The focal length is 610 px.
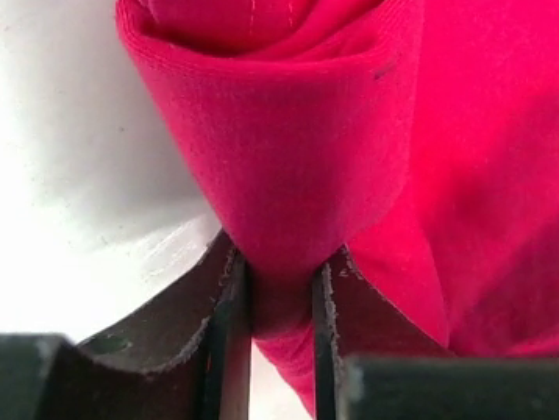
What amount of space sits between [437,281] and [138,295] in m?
0.097

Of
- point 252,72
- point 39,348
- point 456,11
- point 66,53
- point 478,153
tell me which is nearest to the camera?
point 39,348

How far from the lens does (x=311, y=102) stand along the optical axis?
0.106 meters

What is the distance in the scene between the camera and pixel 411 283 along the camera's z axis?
0.634 feet

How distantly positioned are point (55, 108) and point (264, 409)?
5.08 inches

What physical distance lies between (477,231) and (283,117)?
0.113 m

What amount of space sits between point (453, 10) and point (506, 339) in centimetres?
13.7

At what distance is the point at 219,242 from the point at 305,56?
42mm

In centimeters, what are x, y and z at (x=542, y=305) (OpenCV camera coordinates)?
(10.0, 3.6, 22.9)

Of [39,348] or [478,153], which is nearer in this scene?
[39,348]

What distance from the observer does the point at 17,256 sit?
5.69 inches

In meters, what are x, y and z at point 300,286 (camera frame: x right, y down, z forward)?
(0.005, 0.016, 0.132)

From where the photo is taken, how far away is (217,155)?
0.373ft

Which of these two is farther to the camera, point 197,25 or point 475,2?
point 475,2

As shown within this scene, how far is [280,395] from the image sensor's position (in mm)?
211

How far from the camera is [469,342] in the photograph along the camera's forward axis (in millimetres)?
228

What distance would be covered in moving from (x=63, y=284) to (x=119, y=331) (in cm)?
7.7

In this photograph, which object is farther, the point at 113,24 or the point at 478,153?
the point at 478,153

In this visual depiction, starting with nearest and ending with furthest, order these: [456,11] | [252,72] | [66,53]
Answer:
[252,72] < [66,53] < [456,11]

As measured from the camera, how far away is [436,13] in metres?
0.146

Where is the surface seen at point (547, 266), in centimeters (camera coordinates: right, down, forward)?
(9.8, 2.0, 21.9)

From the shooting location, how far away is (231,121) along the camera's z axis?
0.352 feet

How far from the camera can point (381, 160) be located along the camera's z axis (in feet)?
0.411
